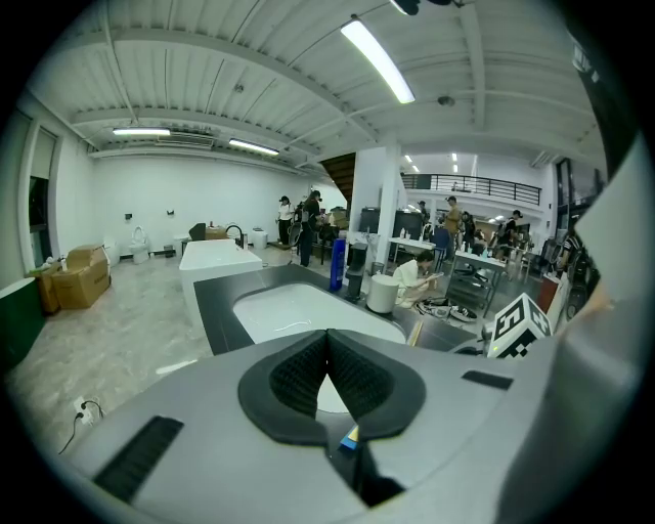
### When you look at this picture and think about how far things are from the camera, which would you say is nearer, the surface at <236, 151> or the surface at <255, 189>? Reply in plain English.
The surface at <236, 151> is nearer.

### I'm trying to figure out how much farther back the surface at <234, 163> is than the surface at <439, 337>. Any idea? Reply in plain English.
My estimate is 330 centimetres.

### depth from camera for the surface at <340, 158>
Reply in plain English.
It's 375 centimetres away.

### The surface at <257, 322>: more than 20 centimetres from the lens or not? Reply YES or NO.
YES.

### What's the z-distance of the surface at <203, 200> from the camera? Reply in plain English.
Roughly 334 centimetres.

